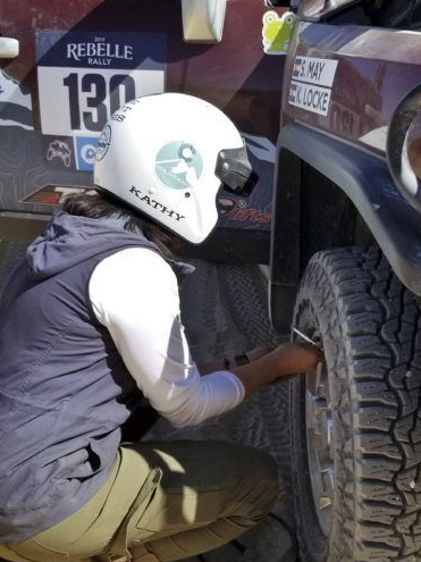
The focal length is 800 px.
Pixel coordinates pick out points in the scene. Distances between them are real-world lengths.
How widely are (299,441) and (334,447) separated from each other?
58 cm

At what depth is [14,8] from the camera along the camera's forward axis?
3436 millimetres

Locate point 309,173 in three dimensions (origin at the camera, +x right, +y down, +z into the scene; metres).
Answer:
(0.32, -0.35, 2.60)

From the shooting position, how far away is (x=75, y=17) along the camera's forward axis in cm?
336

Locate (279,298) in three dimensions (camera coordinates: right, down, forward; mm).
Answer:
(247, 60, 2864)

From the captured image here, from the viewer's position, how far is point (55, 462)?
2177mm

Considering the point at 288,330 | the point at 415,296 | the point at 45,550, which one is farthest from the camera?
the point at 288,330

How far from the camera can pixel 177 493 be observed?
239 cm

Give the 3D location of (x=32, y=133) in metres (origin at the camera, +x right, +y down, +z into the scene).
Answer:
(-0.79, -0.65, 3.55)

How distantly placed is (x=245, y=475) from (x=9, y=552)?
0.70 meters

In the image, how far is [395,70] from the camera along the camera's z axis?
168 centimetres

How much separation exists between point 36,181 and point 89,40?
68 centimetres

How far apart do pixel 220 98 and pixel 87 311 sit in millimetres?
1417

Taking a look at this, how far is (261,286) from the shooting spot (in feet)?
15.7

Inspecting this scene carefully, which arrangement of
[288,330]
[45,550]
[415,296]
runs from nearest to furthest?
1. [415,296]
2. [45,550]
3. [288,330]

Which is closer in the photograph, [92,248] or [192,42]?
[92,248]

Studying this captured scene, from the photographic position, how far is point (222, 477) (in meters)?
2.44

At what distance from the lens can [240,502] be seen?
2.47m

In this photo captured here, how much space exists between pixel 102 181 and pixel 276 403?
1466mm

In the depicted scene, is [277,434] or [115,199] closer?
[115,199]

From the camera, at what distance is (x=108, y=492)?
2.30 metres

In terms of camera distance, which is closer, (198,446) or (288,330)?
(198,446)

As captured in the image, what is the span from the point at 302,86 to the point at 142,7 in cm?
119
